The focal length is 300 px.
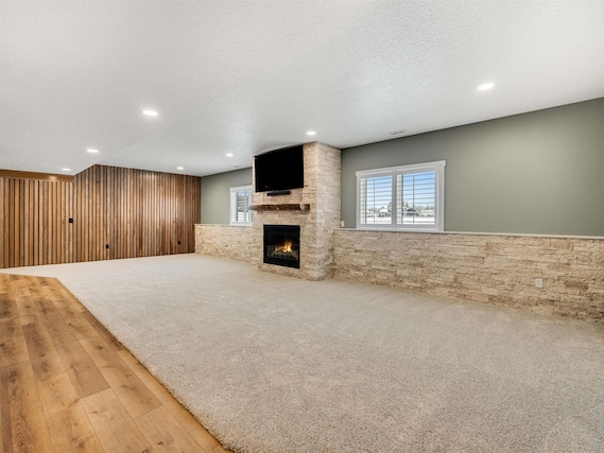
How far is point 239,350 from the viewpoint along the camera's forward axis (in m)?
2.50

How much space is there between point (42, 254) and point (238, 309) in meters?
6.92

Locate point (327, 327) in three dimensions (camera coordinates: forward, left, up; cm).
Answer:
(310, -26, -105)

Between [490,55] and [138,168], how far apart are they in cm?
867

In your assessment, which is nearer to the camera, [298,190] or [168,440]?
[168,440]

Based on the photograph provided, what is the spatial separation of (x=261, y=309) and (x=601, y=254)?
3932mm

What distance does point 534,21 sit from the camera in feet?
7.27

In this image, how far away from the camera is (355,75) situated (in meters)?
2.97

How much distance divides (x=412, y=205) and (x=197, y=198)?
24.7ft

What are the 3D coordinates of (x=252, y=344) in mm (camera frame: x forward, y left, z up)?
(2633, 449, -1051)

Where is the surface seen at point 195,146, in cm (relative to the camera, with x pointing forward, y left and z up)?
(600, 218, 163)

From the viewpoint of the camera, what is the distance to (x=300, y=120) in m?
4.35

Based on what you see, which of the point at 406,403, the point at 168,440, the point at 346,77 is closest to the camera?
the point at 168,440

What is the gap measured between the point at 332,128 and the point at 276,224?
2.42 m

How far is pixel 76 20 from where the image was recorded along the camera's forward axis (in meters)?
1.67

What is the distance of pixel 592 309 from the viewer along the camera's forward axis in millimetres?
3468

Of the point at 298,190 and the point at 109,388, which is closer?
the point at 109,388

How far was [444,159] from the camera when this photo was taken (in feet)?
15.9

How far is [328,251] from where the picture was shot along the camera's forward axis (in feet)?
18.9

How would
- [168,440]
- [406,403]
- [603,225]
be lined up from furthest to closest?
[603,225] > [406,403] > [168,440]

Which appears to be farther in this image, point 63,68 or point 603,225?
point 603,225

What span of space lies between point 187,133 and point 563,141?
546 centimetres

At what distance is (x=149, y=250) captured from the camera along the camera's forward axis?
908 cm
